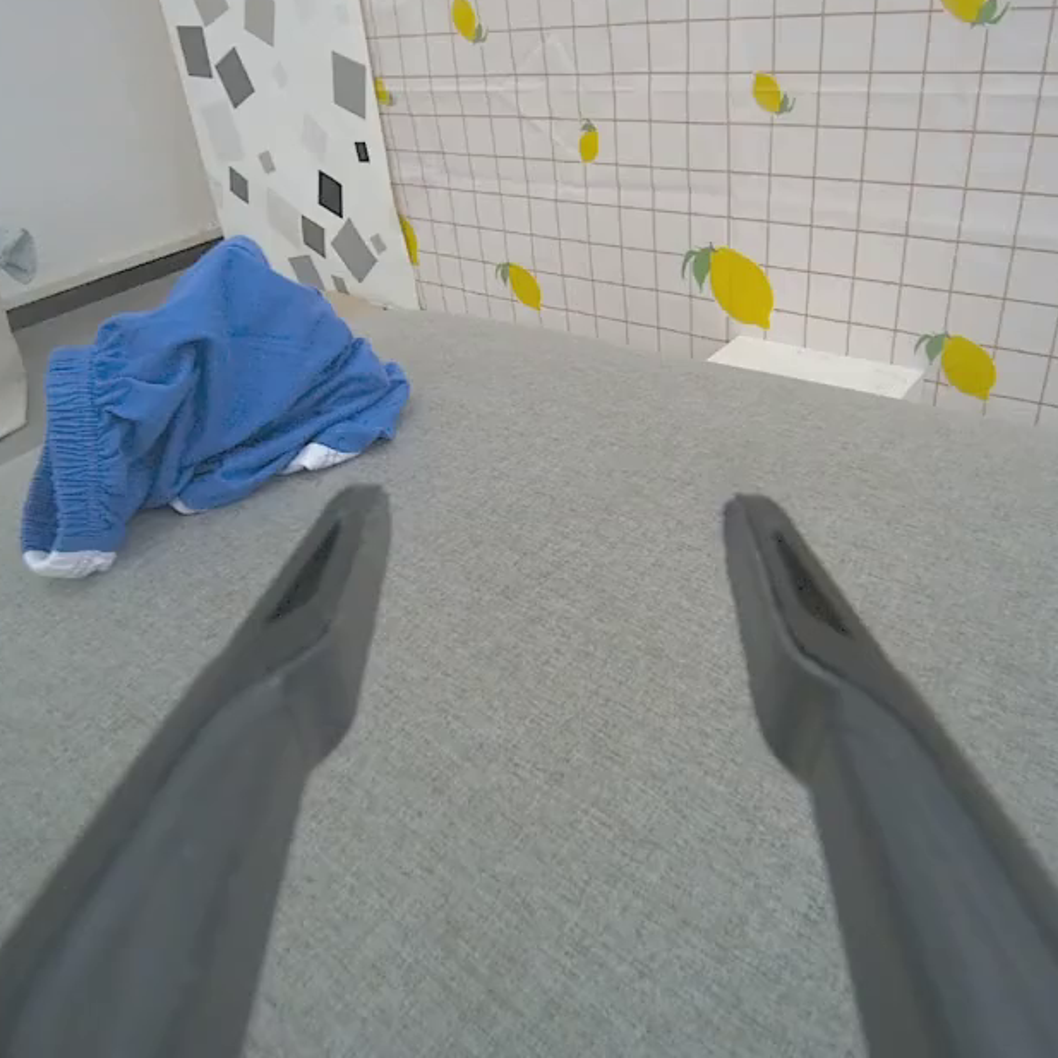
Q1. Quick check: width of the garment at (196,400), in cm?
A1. About 8.8 centimeters.

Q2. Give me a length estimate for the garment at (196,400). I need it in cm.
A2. About 13.7 centimeters.

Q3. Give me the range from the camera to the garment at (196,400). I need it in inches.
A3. About 13.6 inches.

